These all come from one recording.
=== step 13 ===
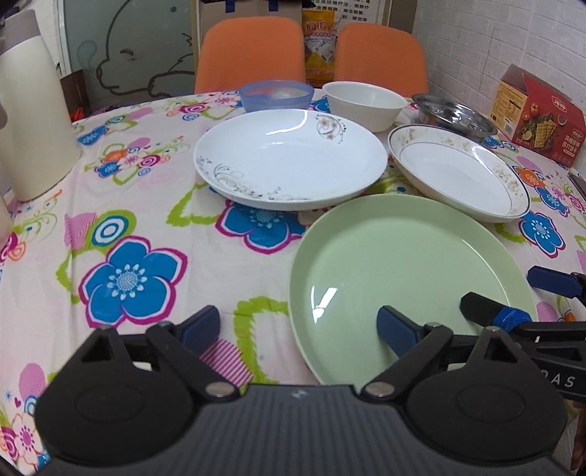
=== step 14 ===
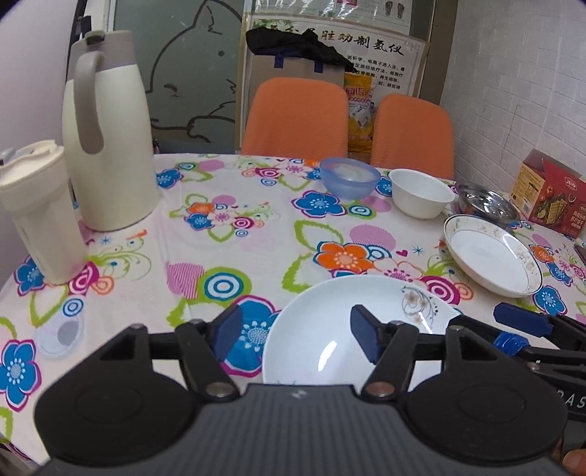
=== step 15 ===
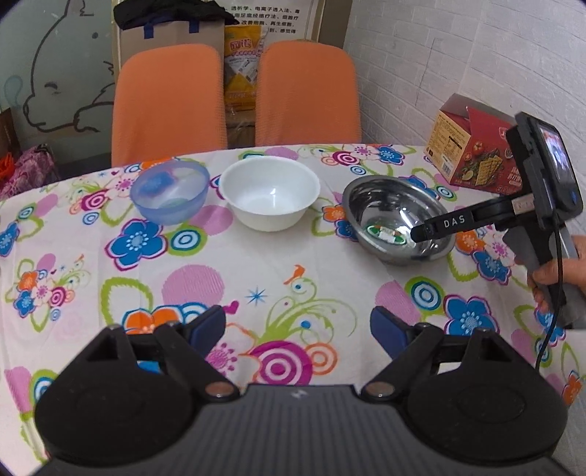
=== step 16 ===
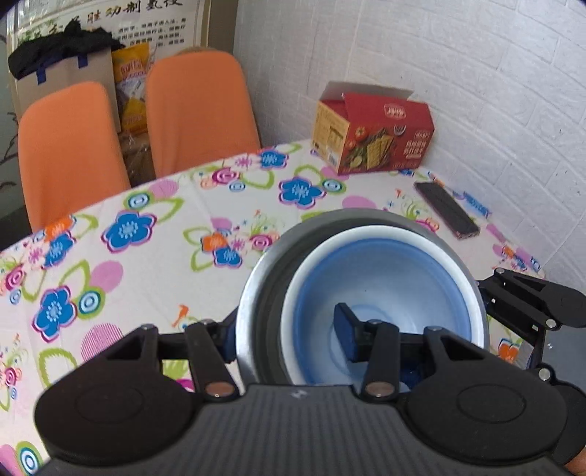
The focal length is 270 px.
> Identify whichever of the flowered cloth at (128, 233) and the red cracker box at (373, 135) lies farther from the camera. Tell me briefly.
Looks like the red cracker box.
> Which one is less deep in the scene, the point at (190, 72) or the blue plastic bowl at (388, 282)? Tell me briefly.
The blue plastic bowl at (388, 282), I think.
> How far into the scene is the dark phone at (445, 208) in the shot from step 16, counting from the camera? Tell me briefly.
47.2cm from the camera.
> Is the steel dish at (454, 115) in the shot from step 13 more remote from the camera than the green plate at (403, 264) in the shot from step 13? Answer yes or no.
Yes
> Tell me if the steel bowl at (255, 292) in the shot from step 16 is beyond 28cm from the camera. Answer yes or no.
No
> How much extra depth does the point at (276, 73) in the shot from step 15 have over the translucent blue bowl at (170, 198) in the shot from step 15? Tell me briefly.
Roughly 40.4cm farther from the camera.
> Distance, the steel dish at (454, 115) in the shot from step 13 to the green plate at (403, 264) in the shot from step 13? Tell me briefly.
Around 33.3cm.
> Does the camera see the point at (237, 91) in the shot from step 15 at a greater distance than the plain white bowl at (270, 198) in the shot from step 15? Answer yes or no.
Yes
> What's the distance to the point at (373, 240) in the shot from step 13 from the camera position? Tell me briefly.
Roughly 19.6cm from the viewpoint.
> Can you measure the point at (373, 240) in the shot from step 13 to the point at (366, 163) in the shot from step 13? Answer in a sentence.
It's about 9.3cm.
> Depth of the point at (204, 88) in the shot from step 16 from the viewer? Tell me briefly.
73.8cm or so.
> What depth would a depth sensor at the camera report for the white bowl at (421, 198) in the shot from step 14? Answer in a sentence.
It's roughly 36.1cm from the lens.
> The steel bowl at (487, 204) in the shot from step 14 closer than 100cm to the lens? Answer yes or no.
Yes
